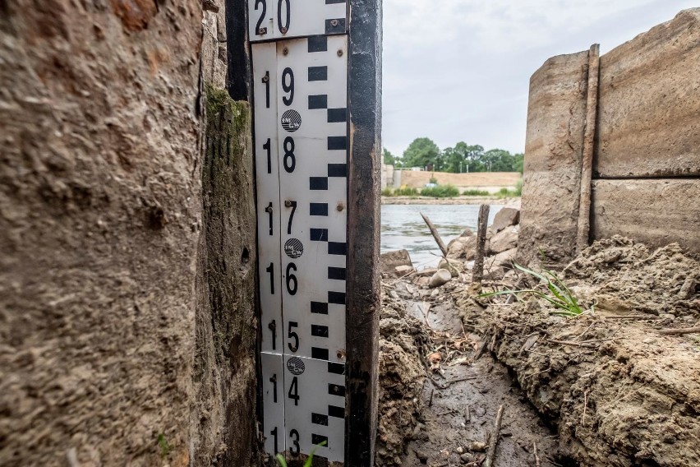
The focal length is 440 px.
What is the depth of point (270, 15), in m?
0.991
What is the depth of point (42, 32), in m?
0.600
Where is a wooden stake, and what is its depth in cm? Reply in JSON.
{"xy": [481, 244], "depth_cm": 207.6}
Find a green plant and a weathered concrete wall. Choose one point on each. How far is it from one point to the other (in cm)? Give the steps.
Green plant: pixel (554, 294), depth ≈ 142.5 cm
Weathered concrete wall: pixel (554, 159), depth ≈ 199.8 cm
Offset in the image plane ≈ 60.4 cm
Depth offset = 199.8 - 142.5 = 57.3 cm
Total distance = √(offset in the image plane² + depth offset²) = √(60.4² + 57.3²) = 83.3 cm
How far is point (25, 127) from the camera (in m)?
0.594
